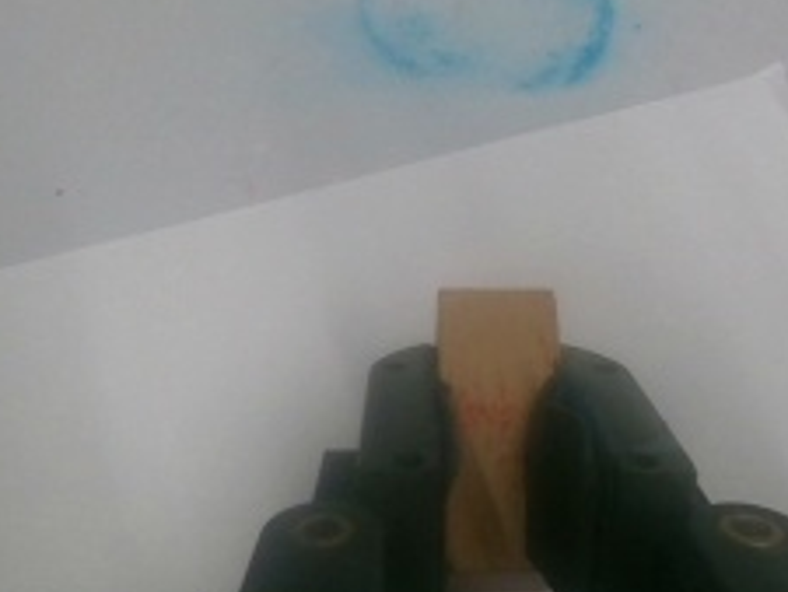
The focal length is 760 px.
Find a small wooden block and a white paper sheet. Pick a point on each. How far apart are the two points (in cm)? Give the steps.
Small wooden block: pixel (495, 324), depth ≈ 9.8 cm
White paper sheet: pixel (155, 359), depth ≈ 11.6 cm
Gap across the image ≈ 5.0 cm
Depth gap = 11.6 - 9.8 = 1.8 cm
Distance = √(gap across the image² + depth gap²) = √(5.0² + 1.8²) = 5.3 cm
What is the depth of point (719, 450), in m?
0.115
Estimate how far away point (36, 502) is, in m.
0.108
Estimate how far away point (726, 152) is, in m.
0.134
